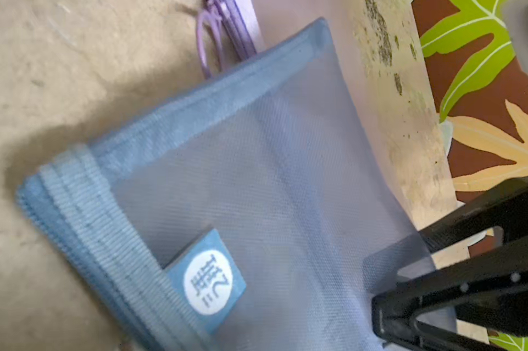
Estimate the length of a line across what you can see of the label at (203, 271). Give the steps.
Physical size ≈ 2.2 cm
Opposite edges: (187, 248), (231, 310)
Size in pixels = √((231 - 187)² + (310 - 248)²) = 76 px
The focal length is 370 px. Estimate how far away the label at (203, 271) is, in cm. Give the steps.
Distance from the camera = focal length · physical size / size in pixels = 370 · 2.2 / 76 = 10.7 cm
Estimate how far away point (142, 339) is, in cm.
8.6
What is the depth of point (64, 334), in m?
0.077
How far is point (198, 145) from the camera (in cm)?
10.7
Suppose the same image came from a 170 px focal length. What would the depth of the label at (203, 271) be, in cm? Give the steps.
Distance from the camera = focal length · physical size / size in pixels = 170 · 2.2 / 76 = 4.9 cm
